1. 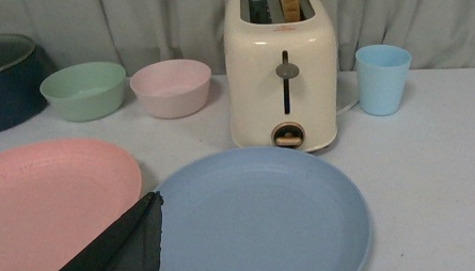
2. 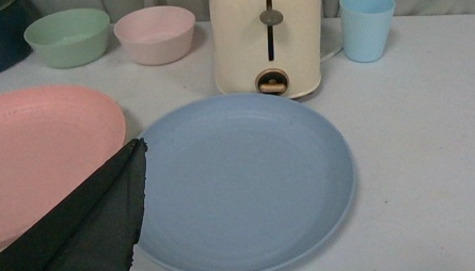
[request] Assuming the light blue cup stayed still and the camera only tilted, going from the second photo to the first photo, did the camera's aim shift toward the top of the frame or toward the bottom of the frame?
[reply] Toward the top of the frame.
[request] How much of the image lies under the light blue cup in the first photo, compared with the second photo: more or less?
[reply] Less.
